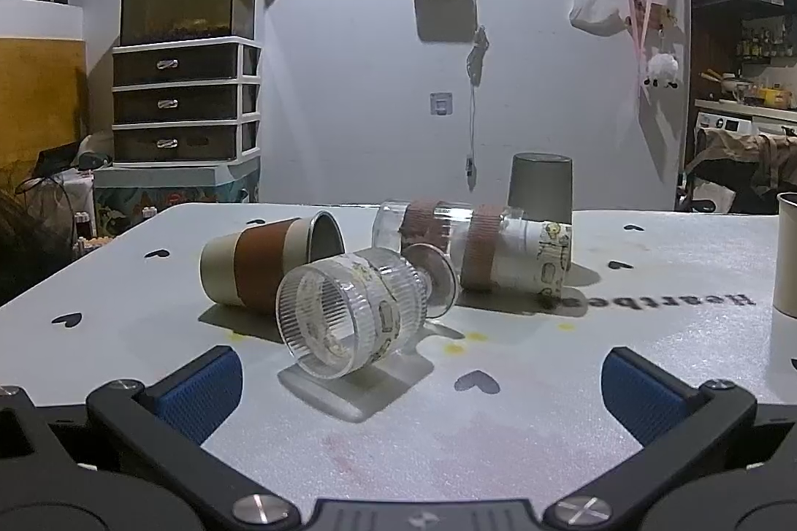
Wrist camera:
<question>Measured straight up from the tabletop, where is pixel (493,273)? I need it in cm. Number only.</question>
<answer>2.6</answer>
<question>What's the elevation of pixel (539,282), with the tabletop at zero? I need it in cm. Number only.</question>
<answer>2.2</answer>
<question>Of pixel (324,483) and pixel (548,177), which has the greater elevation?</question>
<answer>pixel (548,177)</answer>
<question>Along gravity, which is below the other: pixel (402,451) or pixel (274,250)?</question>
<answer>pixel (402,451)</answer>
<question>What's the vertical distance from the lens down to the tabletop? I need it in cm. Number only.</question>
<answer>19.0</answer>
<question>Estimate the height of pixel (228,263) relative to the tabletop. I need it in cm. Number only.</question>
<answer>4.7</answer>
